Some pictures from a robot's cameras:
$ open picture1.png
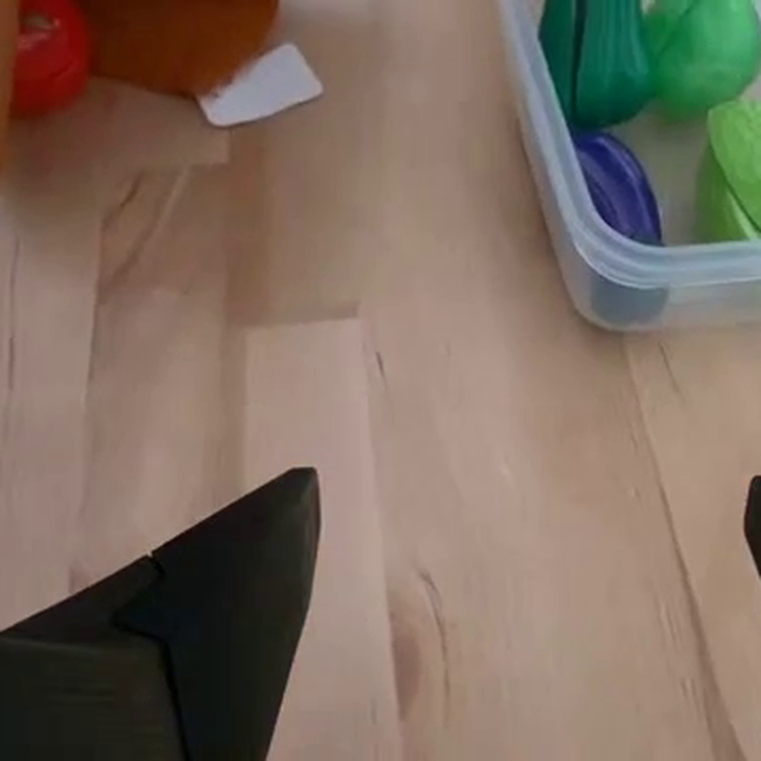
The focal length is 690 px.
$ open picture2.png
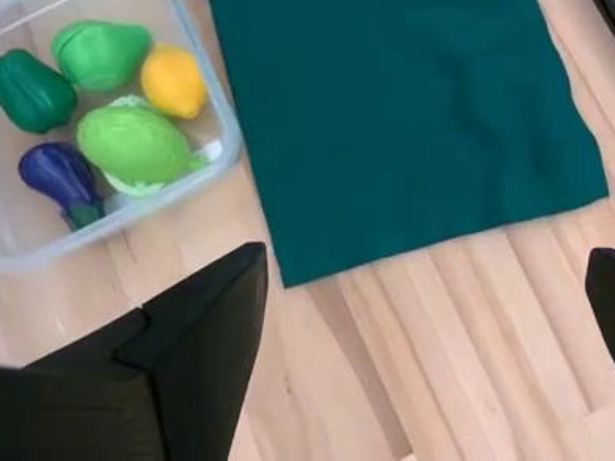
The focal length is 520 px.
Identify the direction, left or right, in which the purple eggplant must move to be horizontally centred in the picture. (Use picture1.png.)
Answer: left
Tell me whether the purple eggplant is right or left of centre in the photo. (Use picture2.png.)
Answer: left
